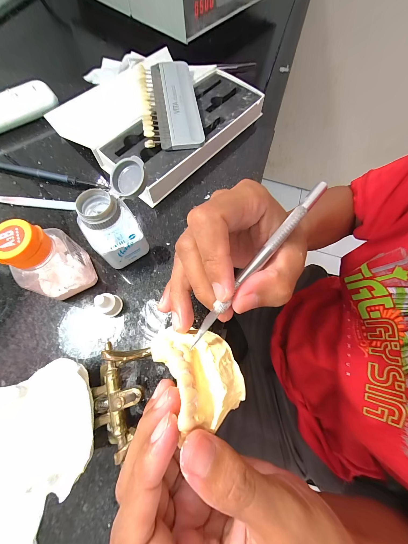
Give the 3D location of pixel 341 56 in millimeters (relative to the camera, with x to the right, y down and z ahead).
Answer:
(521, -819, 778)

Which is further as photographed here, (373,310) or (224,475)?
(373,310)

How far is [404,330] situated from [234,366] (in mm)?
227

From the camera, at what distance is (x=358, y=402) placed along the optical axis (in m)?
0.253

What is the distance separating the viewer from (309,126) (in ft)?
3.288

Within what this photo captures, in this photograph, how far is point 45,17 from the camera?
0.473m

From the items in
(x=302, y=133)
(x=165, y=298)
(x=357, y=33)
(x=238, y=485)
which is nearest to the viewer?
(x=238, y=485)

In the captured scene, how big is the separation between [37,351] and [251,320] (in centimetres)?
37.4

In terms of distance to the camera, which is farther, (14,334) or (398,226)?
(398,226)

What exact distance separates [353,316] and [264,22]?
2.184 ft

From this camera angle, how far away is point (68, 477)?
0.118 metres

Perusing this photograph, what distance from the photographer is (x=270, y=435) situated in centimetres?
36.7

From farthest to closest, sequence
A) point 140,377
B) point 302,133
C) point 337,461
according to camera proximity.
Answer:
point 302,133 → point 337,461 → point 140,377

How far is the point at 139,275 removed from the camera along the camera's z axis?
7.96 inches

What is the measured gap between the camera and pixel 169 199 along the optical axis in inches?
9.21

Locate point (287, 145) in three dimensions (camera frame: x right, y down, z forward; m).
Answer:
(0.429, -0.646, 1.048)

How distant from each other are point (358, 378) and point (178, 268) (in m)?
0.286

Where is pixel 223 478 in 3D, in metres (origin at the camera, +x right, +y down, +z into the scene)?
(0.008, 0.085, 0.085)

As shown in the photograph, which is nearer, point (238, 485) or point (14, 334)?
point (238, 485)

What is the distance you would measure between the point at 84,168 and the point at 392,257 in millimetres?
374

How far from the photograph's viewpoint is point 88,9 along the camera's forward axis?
1.350 feet

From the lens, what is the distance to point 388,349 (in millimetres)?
242

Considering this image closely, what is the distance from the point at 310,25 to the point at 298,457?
3.554 ft
